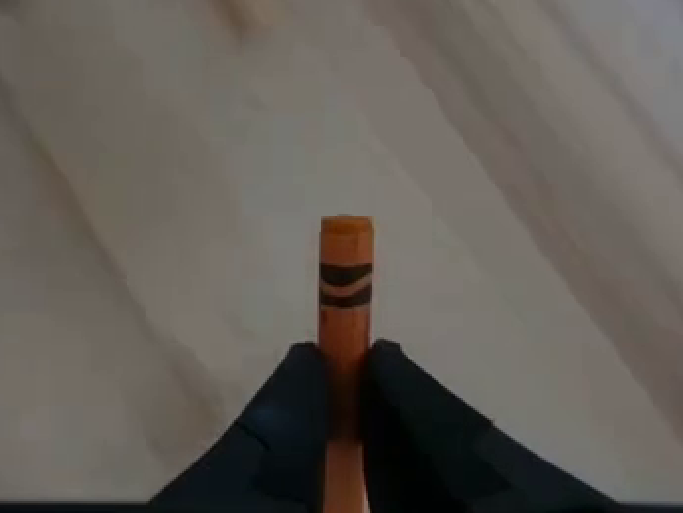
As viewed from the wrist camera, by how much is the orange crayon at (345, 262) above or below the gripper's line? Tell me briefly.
21 millimeters up in the wrist view.
